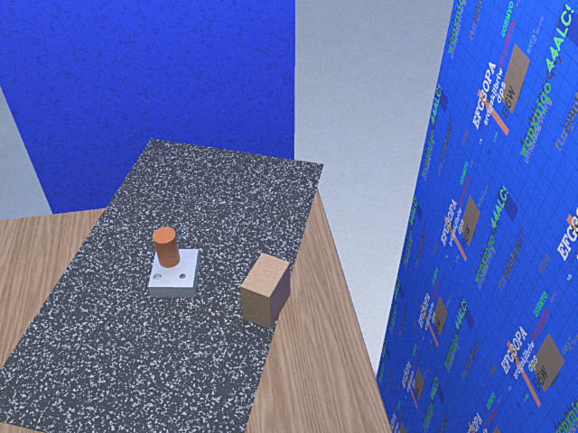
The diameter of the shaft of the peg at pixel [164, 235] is 37mm.
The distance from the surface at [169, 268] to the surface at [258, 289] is 189mm.
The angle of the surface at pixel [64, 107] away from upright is 0 degrees.
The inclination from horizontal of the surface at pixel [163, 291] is 89 degrees.
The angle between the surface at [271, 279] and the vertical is 90 degrees.
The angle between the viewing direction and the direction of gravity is 45 degrees.
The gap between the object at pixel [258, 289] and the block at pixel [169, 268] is 94mm.
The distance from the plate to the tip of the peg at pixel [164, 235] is 62mm.
